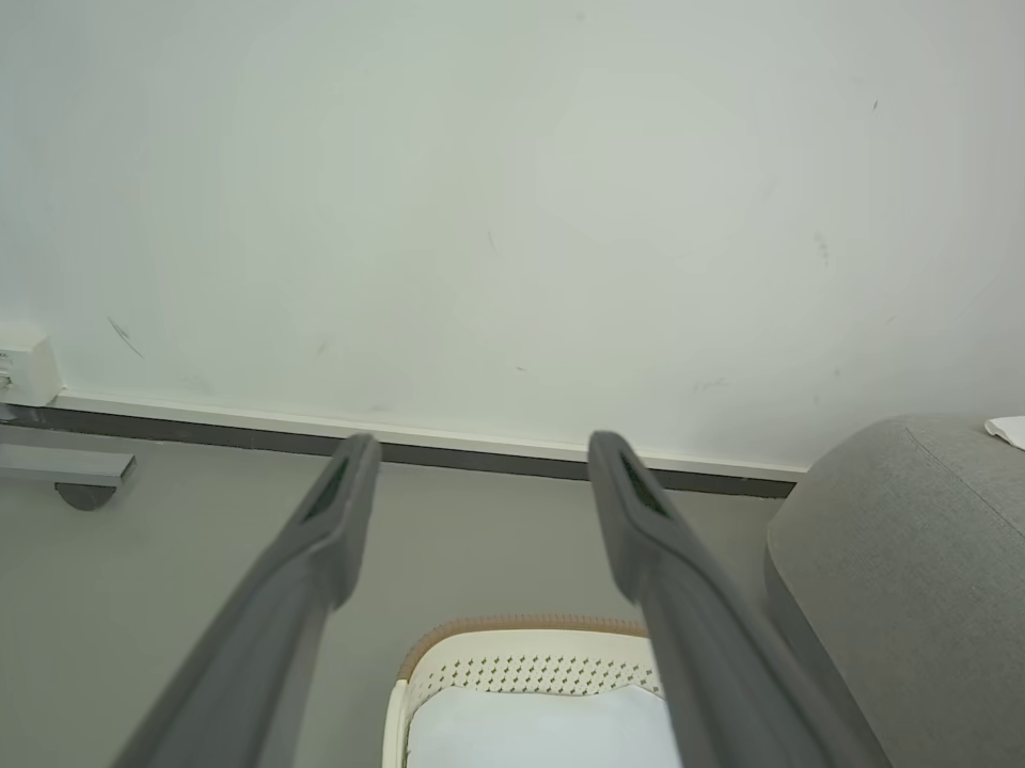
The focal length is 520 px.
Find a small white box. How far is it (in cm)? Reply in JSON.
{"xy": [13, 363], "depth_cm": 67.1}
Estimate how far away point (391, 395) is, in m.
0.782
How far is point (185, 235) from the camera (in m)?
0.635
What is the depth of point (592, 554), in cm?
75.7
